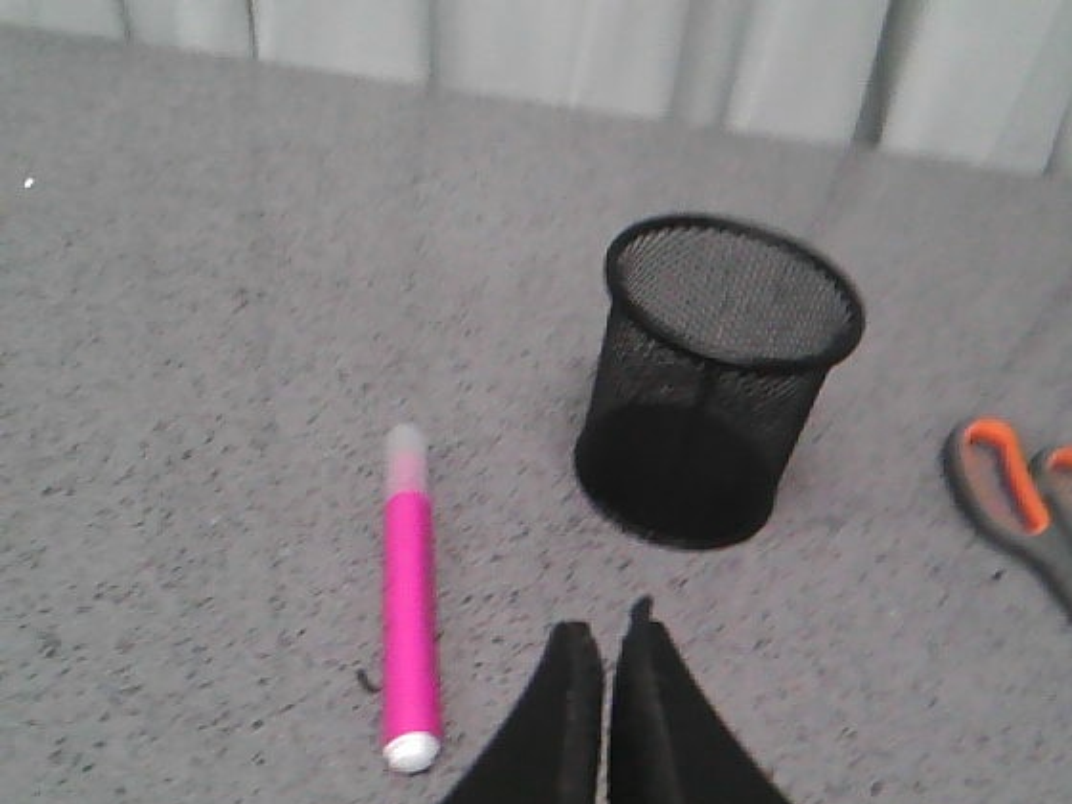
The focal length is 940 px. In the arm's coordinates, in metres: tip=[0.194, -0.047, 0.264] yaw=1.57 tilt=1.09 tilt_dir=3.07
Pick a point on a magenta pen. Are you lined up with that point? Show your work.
Magenta pen: pixel (408, 605)
Going straight down, the gripper lands: below the image
Error right in the image ≈ -0.037 m
Error up in the image ≈ 0.101 m
Image right, in the arm's axes = (cos(yaw), sin(yaw)) = (cos(1.57), sin(1.57)) = (0.001, 1.000)
Image up, in the arm's axes = (-sin(yaw), cos(yaw)) = (-1.000, 0.001)
Move = error right × image right + error up × image up = -0.037 × (0.001, 1.000) + 0.101 × (-1.000, 0.001) = (-0.101, -0.037) m
New position = tip + move = (0.194, -0.047) + (-0.101, -0.037) = (0.093, -0.084) m
Distance to move = √((-0.101)² + (-0.037)²) = 0.108 m
Lined up (within 0.02 m)? 0.108 ≥ 0.02, so no
